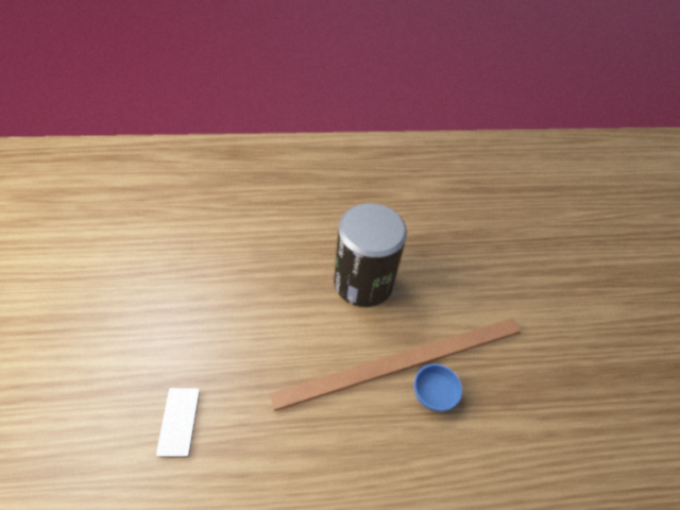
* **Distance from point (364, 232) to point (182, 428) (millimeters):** 270
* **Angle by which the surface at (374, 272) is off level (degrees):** 90
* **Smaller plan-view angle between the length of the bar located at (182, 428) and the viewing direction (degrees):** 5
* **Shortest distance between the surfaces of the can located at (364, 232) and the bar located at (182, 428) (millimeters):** 191
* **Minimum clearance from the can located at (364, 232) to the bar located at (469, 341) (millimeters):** 66
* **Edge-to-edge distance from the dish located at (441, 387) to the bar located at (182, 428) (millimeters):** 226
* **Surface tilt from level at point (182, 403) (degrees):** 0
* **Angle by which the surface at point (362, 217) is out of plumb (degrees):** 90
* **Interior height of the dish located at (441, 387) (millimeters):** 14
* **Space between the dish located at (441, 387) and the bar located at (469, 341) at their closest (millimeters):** 10
